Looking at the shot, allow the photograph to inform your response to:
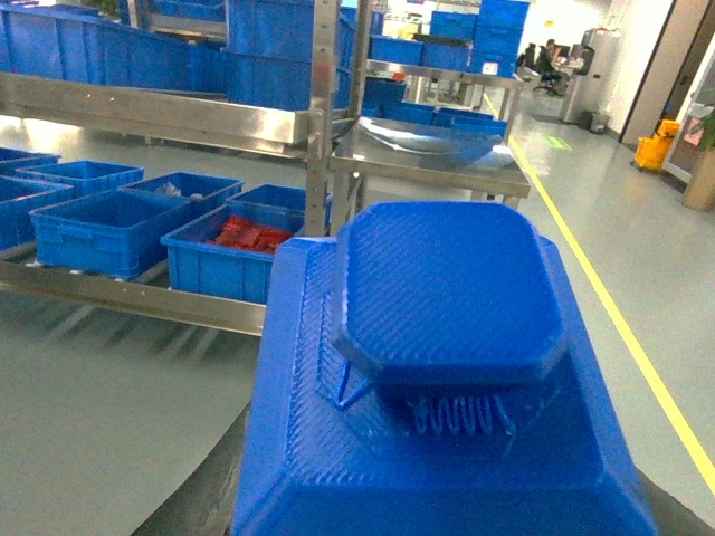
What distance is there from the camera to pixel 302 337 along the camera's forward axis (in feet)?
0.23

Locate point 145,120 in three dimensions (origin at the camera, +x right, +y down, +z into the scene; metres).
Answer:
(-0.516, -0.372, 1.046)

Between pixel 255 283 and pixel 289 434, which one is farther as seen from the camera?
pixel 255 283

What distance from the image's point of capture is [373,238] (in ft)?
0.22

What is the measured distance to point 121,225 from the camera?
5.698ft

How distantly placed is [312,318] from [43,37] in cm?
138.9

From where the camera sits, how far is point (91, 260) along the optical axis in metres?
1.36

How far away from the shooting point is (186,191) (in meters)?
2.15

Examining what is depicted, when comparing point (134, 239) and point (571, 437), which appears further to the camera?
point (134, 239)

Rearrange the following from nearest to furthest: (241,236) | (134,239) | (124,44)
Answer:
(124,44) < (134,239) < (241,236)

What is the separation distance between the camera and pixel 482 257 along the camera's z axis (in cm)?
6.3

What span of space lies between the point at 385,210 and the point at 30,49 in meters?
1.42

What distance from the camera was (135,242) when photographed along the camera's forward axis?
1359mm

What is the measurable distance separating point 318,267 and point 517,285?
0.105ft

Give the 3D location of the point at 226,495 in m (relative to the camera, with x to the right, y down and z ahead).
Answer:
(-0.021, 0.032, 0.068)

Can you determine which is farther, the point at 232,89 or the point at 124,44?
the point at 232,89

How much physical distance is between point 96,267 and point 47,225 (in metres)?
0.18

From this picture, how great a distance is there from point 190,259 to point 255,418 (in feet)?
4.31

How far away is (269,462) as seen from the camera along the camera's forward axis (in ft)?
0.20

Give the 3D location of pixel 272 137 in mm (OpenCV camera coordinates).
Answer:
(-219, -324, 1031)

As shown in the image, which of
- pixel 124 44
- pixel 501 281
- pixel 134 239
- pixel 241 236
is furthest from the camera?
pixel 241 236

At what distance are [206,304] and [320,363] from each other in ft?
4.33

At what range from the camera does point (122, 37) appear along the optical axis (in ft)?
3.73
